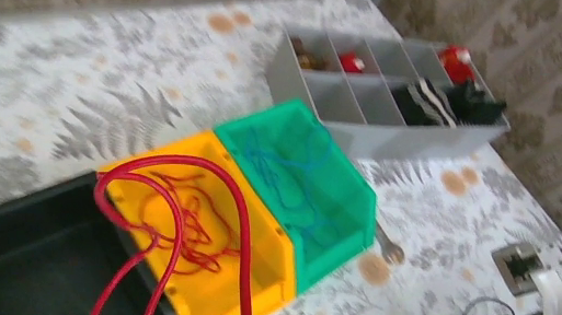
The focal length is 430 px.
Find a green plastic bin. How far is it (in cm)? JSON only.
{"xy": [309, 186], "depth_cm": 50.4}
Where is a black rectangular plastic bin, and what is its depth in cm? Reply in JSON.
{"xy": [36, 257], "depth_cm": 38.3}
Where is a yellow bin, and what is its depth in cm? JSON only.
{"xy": [203, 296], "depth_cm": 41.2}
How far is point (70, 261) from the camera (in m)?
0.390
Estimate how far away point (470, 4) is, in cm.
71.3
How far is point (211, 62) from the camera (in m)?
0.581
